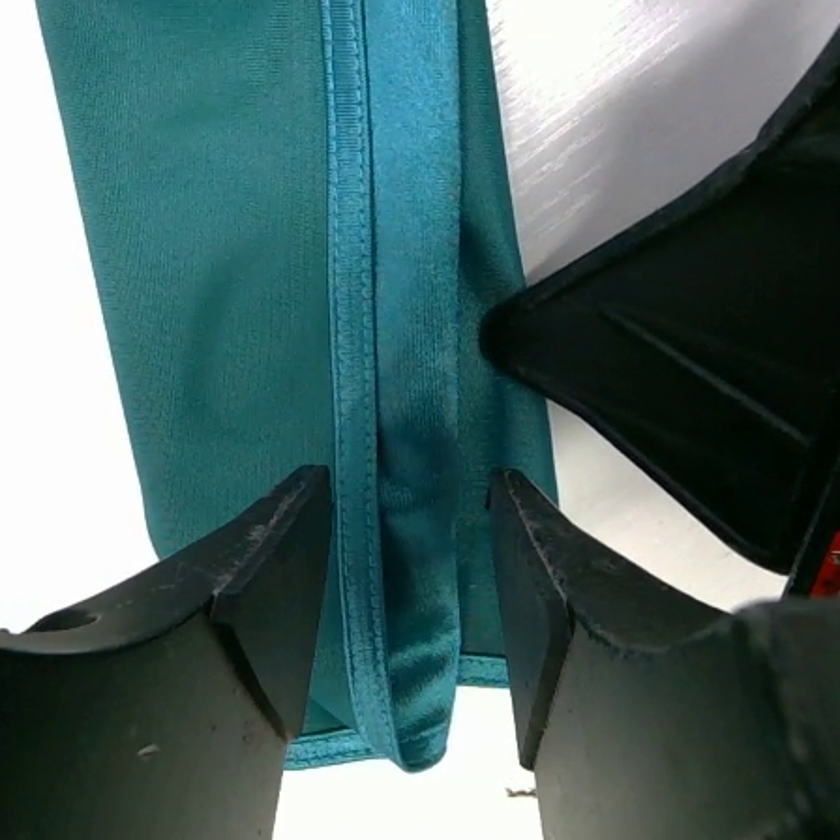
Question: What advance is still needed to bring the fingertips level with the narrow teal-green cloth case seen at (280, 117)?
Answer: 2.2in

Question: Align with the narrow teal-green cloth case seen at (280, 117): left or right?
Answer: left

